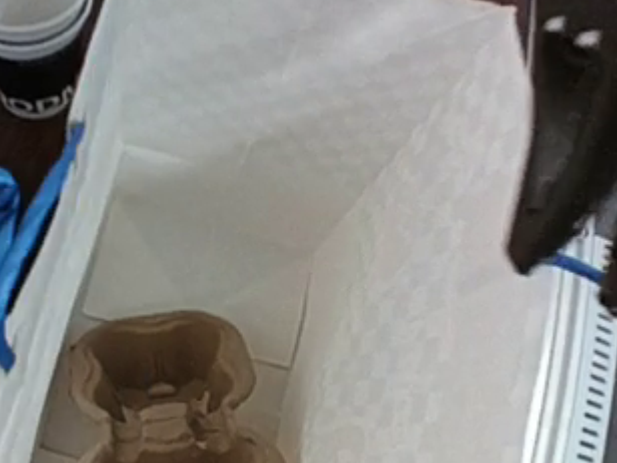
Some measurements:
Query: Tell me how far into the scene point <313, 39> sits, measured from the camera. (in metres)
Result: 0.293 metres
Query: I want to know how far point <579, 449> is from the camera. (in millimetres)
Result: 495 millimetres
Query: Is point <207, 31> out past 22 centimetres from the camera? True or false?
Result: true
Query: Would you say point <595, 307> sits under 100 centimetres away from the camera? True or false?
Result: true
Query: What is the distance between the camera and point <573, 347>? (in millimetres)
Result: 527 millimetres
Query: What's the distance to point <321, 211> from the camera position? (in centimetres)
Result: 41.5 centimetres
